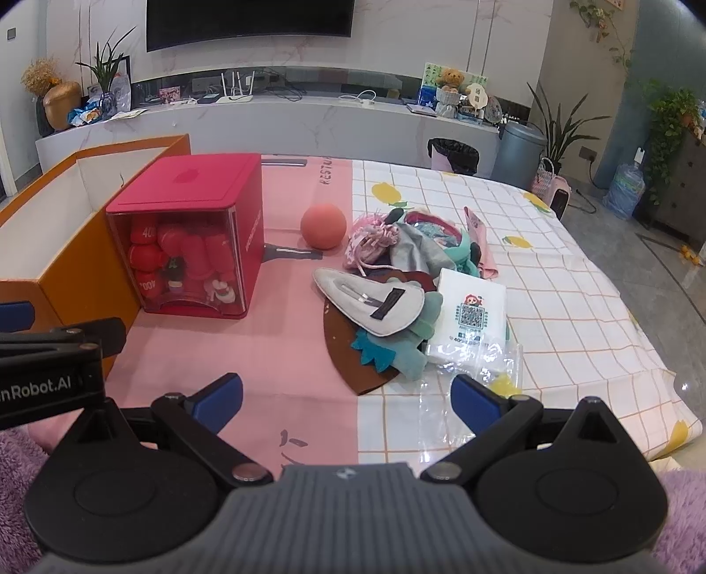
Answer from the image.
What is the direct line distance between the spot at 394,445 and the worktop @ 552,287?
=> I get 31.1 cm.
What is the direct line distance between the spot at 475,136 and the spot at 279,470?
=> I get 184.4 cm.
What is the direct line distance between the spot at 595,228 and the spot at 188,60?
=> I get 264.1 cm.
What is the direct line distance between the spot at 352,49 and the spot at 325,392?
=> I get 187.4 cm.
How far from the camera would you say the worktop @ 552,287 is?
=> Approximately 38.3 cm.
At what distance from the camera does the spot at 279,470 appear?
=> It's roughly 20.2 cm from the lens.
